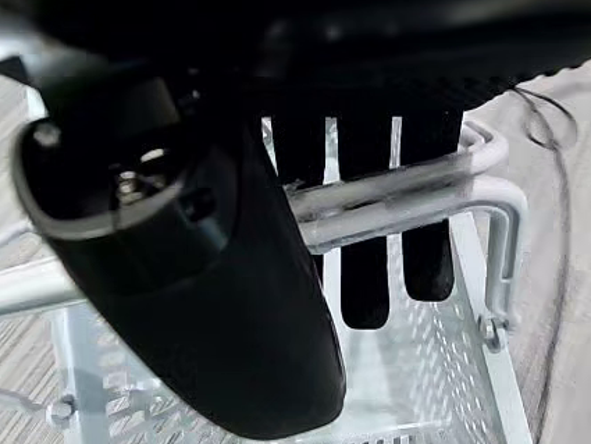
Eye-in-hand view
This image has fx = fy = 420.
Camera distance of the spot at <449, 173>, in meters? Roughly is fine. 0.10 meters
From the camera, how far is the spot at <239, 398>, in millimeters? 73 millimeters
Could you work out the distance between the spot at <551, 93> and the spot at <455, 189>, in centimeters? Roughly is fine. 85 centimeters
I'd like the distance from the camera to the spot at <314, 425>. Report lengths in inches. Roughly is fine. 4 inches
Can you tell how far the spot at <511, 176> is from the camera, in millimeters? 707 millimeters
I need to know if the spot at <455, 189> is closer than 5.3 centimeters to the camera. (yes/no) No
